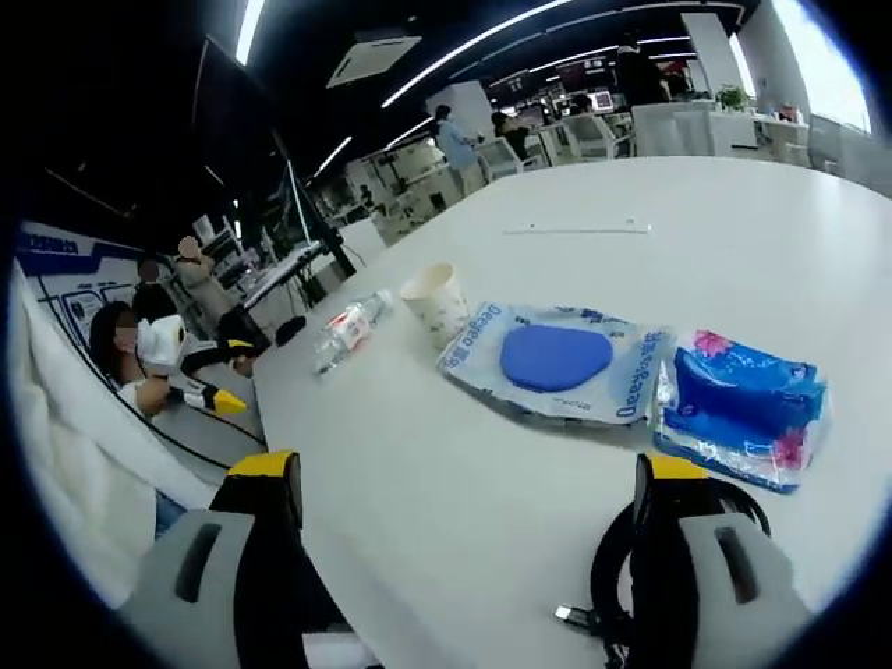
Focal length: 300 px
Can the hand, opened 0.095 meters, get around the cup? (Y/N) Y
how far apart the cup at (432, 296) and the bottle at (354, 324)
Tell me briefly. That's roughly 0.193 meters.
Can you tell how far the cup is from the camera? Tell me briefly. 0.289 meters or so.
